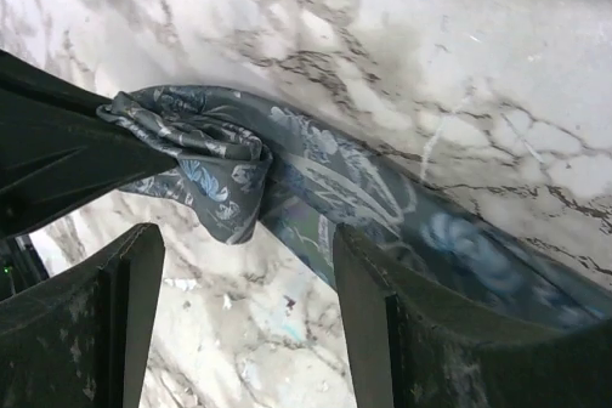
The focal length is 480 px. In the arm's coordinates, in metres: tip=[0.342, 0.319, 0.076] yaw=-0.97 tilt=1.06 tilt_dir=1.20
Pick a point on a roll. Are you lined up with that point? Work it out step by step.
Roll: at (200, 151)
Where the gripper would land, going straight down: (331, 217)
Gap right in the image ≈ -0.047 m
Gap up in the image ≈ 0.025 m
Image right, in the arm's axes = (cos(yaw), sin(yaw)) = (cos(-0.97), sin(-0.97)) = (0.565, -0.825)
Image up, in the arm's axes = (-sin(yaw), cos(yaw)) = (0.825, 0.565)
Move = gap right * image right + gap up * image up = -0.047 * (0.565, -0.825) + 0.025 * (0.825, 0.565) = (-0.006, 0.053) m
Goal = tip + move = (0.342, 0.319) + (-0.006, 0.053) = (0.336, 0.372) m
Length of the move = sqrt((-0.006)^2 + 0.053^2) = 0.053 m
Lined up (within 0.02 m)? 0.053 >= 0.02, so no
